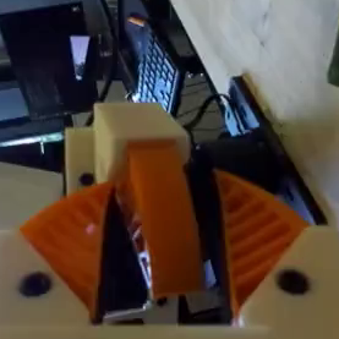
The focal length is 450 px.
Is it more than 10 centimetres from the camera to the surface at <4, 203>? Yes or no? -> yes
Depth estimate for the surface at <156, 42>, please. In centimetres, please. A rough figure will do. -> Along the camera's viewing axis, the surface at <156, 42> is 81 centimetres out.
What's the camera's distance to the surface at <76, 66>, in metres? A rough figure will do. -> Relative to the camera, the surface at <76, 66> sits at a depth of 2.13 metres.
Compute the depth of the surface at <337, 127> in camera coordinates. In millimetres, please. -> The surface at <337, 127> has a depth from the camera of 320 millimetres.
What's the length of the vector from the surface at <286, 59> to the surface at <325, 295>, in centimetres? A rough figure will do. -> The direct distance between the surface at <286, 59> and the surface at <325, 295> works out to 27 centimetres.
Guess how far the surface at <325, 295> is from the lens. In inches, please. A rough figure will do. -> From where the picture was taken, the surface at <325, 295> is about 5 inches away.
